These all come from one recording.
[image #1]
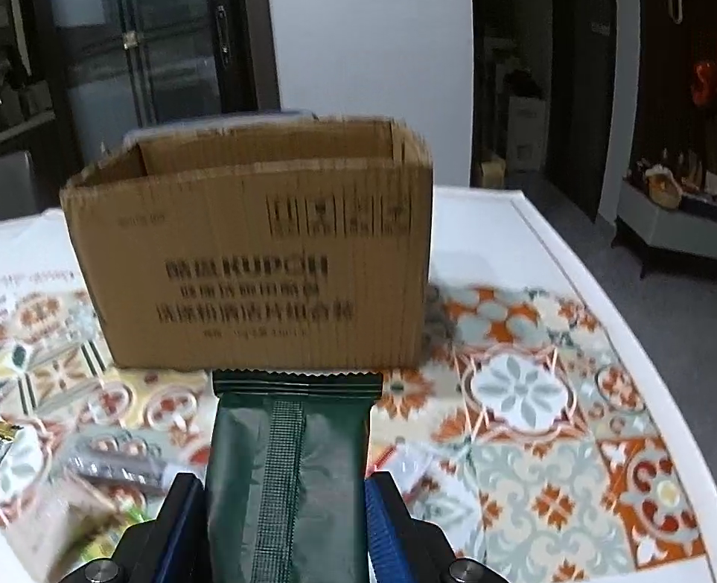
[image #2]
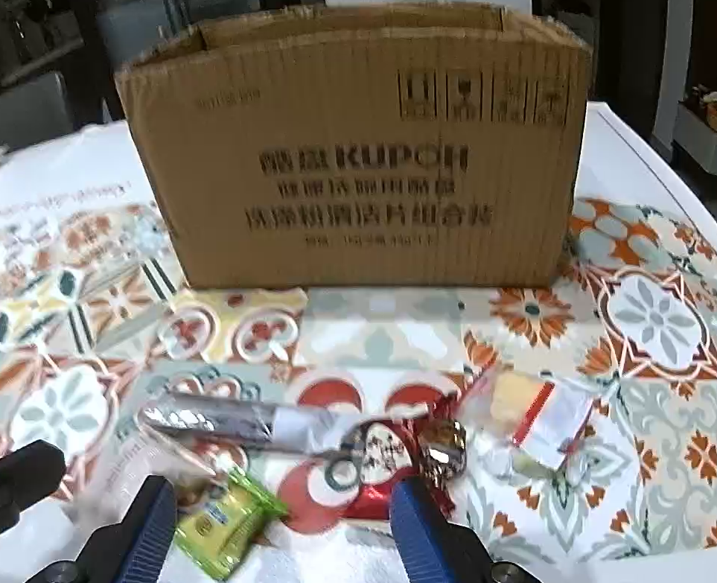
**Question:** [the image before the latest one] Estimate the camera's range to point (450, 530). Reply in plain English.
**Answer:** Roughly 21.9 centimeters.

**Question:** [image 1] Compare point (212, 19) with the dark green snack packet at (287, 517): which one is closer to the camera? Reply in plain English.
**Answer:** Pretty sure it's the dark green snack packet at (287, 517).

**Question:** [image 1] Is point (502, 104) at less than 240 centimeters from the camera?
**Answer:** no

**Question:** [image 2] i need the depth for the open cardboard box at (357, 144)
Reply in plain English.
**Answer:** I'd estimate 21.6 centimeters.

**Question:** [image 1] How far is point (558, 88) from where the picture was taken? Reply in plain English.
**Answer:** 292.3 centimeters.

